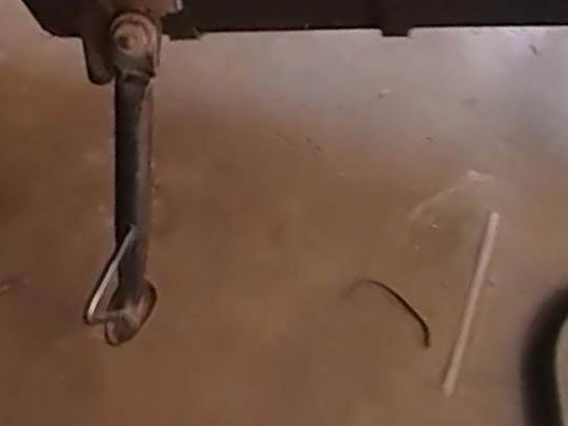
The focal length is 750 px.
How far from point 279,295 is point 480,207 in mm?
179

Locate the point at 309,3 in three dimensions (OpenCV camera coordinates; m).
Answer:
(0.016, -0.129, 0.459)

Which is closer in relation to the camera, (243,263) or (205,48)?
(243,263)

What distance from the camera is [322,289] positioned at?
0.587 meters

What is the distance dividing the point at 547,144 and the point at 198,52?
1.014 ft

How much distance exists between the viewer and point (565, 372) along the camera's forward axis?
55.6cm

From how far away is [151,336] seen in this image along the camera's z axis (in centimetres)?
56.7

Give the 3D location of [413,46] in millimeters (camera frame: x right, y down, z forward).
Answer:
(115, -148, 662)

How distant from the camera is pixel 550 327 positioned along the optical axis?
0.573 metres

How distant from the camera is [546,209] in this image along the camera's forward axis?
1.999ft

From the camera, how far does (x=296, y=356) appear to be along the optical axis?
0.561 metres

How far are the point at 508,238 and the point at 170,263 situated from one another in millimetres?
270

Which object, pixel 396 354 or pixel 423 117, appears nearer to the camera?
pixel 396 354

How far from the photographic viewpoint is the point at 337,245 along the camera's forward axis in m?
0.605

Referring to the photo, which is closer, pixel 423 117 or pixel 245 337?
pixel 245 337

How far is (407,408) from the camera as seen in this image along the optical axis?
1.788 ft

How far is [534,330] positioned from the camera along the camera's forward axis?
0.573 metres

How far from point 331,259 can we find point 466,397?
147 mm

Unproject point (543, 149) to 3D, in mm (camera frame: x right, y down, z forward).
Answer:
(218, -53, 631)

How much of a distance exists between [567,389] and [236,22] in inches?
14.03

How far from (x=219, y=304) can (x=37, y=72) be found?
274mm
